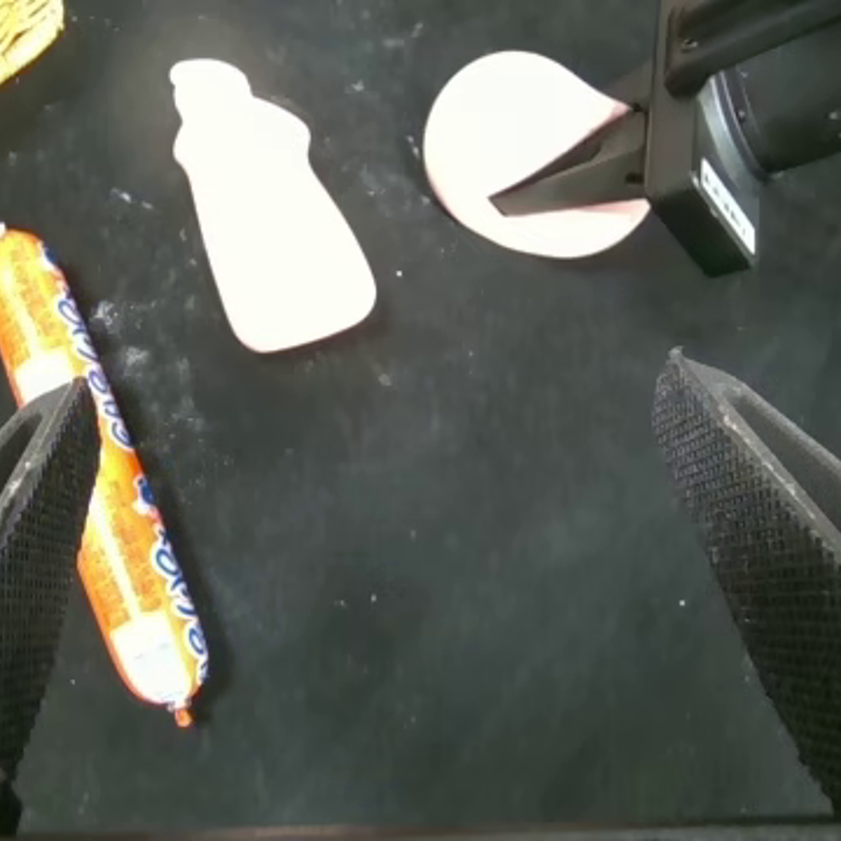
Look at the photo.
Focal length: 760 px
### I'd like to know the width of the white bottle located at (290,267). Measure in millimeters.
47 millimeters

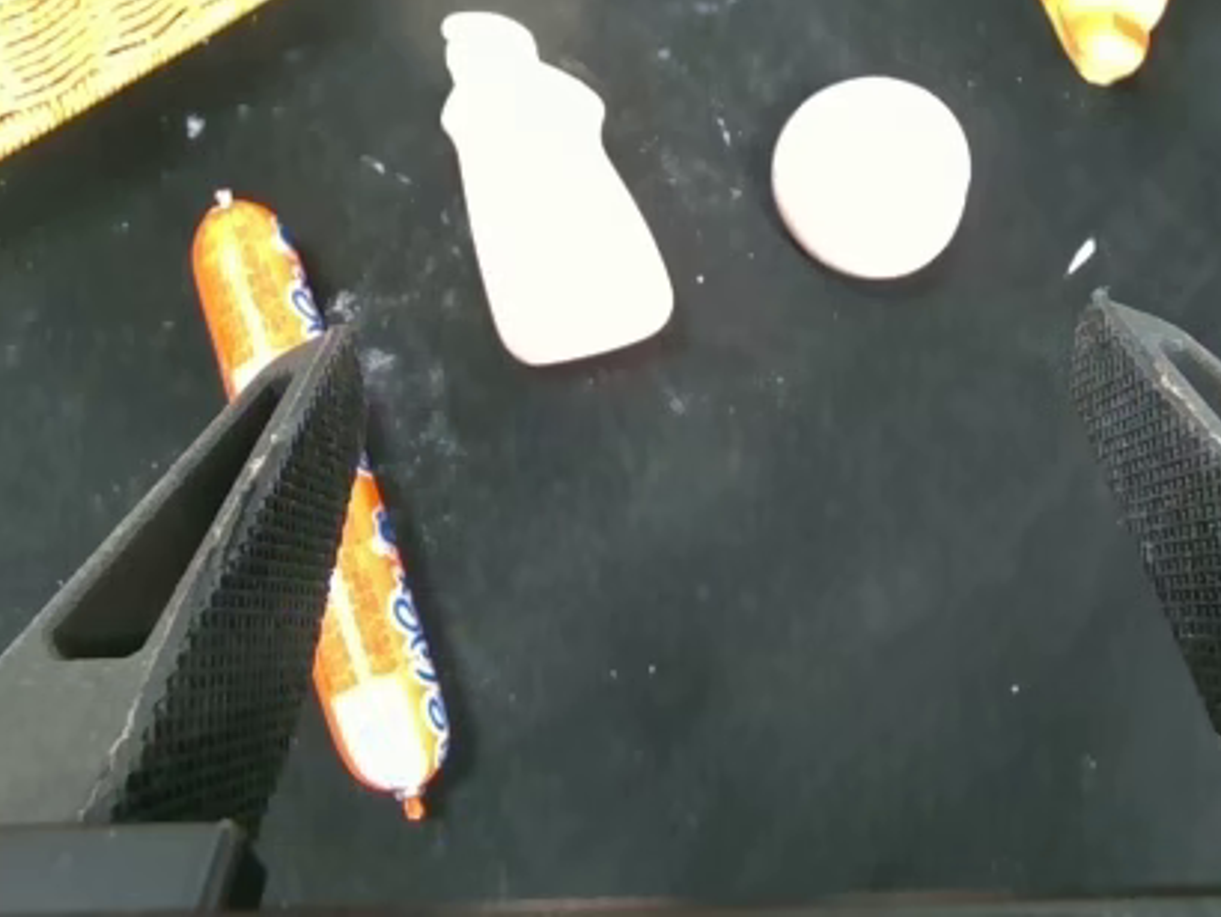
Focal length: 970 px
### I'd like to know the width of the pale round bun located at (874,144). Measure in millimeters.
66 millimeters

